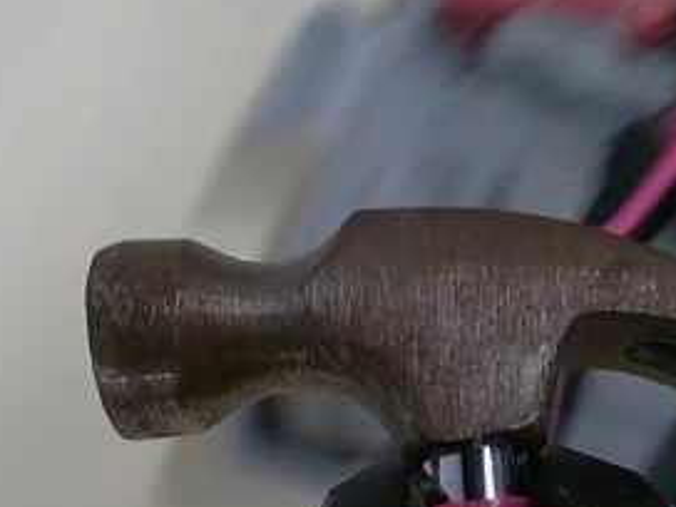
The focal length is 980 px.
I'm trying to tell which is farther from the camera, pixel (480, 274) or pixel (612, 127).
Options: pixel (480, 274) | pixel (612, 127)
pixel (612, 127)
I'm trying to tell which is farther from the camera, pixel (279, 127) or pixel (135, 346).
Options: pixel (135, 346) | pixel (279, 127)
pixel (279, 127)
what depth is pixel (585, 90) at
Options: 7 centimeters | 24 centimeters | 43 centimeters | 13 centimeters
24 centimeters
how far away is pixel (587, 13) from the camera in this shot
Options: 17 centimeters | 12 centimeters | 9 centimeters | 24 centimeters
24 centimeters
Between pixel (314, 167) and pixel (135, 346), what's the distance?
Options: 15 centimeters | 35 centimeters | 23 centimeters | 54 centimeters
15 centimeters
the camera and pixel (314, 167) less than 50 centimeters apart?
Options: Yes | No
Yes
